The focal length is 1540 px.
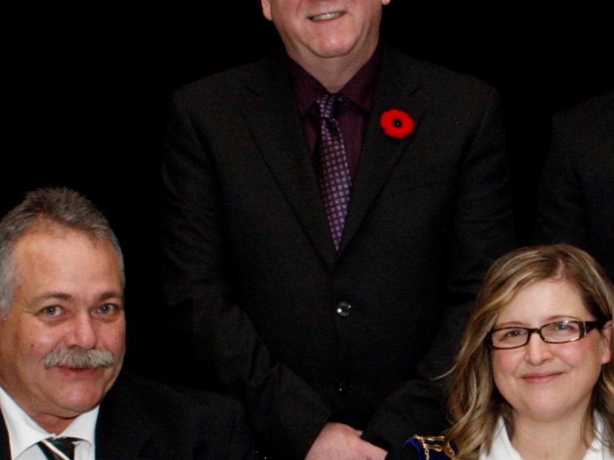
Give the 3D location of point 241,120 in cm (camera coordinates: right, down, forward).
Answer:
(-13, -22, 313)

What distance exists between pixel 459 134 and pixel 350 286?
1.22 ft

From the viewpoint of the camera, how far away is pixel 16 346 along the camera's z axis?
258 cm

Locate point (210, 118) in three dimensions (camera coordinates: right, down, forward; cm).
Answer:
(-19, -22, 313)

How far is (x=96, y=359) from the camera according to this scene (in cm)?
255

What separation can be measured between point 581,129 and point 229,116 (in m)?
0.71

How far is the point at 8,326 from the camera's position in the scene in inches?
103

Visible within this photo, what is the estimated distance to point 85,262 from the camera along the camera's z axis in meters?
2.60

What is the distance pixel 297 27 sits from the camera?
3.06m

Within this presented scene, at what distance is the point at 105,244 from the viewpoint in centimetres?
263

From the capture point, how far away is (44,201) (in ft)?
8.68

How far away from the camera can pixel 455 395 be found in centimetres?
264

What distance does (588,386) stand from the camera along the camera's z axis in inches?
99.7

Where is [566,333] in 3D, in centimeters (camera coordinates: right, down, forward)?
(43, 17, 251)
